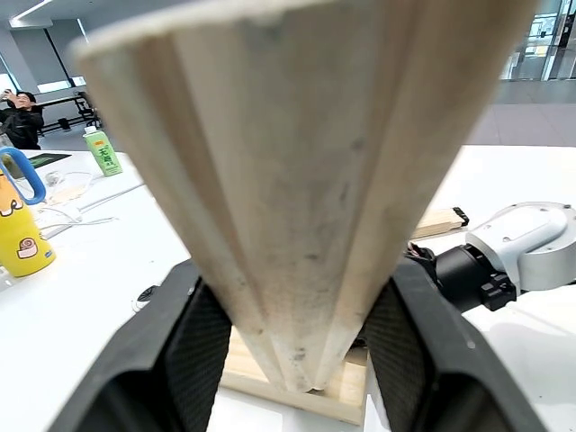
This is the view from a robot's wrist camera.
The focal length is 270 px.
what is distance of the spot at (x=282, y=169) to the camera Answer: Maybe 43 millimeters.
How far from the camera would you say the spot at (x=110, y=156) is? Answer: I'd say 826 millimeters.
Which lies at a shorter distance from the camera: the spot at (x=382, y=292) or the spot at (x=456, y=301)? Answer: The spot at (x=382, y=292) is closest.
